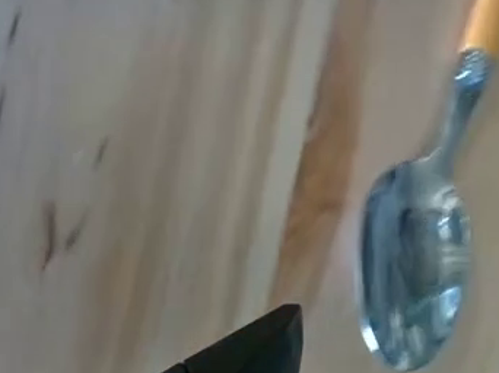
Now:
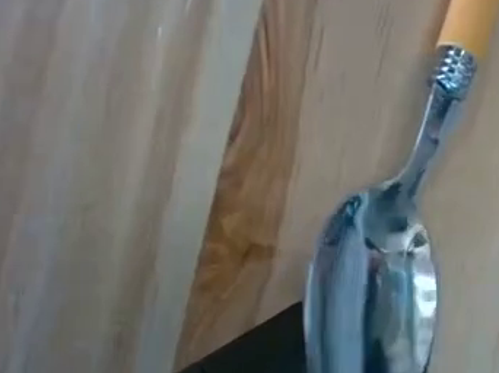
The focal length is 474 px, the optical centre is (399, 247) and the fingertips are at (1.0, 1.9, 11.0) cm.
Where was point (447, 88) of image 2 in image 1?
[466, 86]
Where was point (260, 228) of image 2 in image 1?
[332, 187]
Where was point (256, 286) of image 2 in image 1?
[328, 230]
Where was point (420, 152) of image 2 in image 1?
[448, 136]
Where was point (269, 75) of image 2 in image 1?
[337, 73]
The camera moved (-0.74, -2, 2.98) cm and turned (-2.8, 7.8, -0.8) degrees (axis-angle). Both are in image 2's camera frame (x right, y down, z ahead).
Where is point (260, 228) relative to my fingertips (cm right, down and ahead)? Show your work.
In image 1: (332, 187)
Lens distortion: small
Corrected for the turn = (332, 187) rotated by (2.8, -7.8, 0.8) degrees = (265, 160)
Disparity in y = 160 − 228 = -68 px
Pixels from centre = 160 − 247 = -87 px
Depth = (focal length × move down − pixels from centre × move ahead) / disparity = (474 × (-2) − (-87) × 2.98) / (-68) = (-948 − (-259.26)) / (-68) = -688.74 / (-68) = 10.1 cm
Right of the camera = (x − centre x) × depth / focal length = (260 − 399) × 10.1 / 474 = -3.0 cm
Down from the camera = (y − centre y) × depth / focal length = (228 − 247) × 10.1 / 474 = -0.4 cm
Offset = (right, down, depth) − fingertips = (-3.0, -0.4, 10.1) − (1.0, 1.9, 11.0) = (-4.0, -2.3, -0.9) cm
Would closing now pinch that exact spot? no
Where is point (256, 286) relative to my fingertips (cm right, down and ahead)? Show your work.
In image 1: (328, 230)
Lens distortion: small
Corrected for the turn = (328, 230) rotated by (2.8, -7.8, 0.8) degrees = (260, 204)
Disparity in y = 204 − 286 = -82 px
Pixels from centre = 204 − 247 = -43 px
Depth = (focal length × move down − pixels from centre × move ahead) / disparity = (474 × (-2) − (-43) × 2.98) / (-82) = (-948 − (-128.14)) / (-82) = -819.86 / (-82) = 10.0 cm
Right of the camera = (x − centre x) × depth / focal length = (256 − 399) × 10.0 / 474 = -3.0 cm
Down from the camera = (y − centre y) × depth / focal length = (286 − 247) × 10.0 / 474 = 0.8 cm
Offset = (right, down, depth) − fingertips = (-3.0, 0.8, 10.0) − (1.0, 1.9, 11.0) = (-4.0, -1.1, -1.0) cm
Would closing now pinch that exact spot? maybe
